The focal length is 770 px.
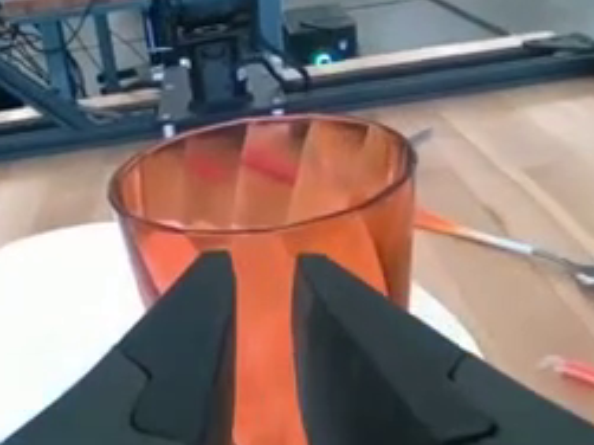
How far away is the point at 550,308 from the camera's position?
436mm

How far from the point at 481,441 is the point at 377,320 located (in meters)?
0.02

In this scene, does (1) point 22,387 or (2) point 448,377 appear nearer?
(2) point 448,377

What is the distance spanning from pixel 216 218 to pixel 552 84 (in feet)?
2.10

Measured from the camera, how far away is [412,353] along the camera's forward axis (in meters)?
0.08

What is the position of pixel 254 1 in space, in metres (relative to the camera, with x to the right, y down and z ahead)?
(-0.042, -0.210, 0.715)

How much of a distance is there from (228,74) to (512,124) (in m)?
0.27

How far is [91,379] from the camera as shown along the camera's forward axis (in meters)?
0.07

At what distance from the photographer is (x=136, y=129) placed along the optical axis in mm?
795

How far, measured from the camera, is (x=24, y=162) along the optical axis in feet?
2.56

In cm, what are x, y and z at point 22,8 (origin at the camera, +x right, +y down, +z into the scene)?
(-83.0, -64.7, 219.1)

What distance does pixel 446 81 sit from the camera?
805mm

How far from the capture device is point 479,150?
65.3 cm

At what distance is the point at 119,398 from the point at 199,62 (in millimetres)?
696

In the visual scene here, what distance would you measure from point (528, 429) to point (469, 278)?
0.41 metres

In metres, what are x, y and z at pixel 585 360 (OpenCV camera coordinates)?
(0.136, 0.065, 0.392)

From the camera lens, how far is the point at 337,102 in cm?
80.2

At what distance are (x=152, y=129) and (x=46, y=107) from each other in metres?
0.12

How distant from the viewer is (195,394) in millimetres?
66
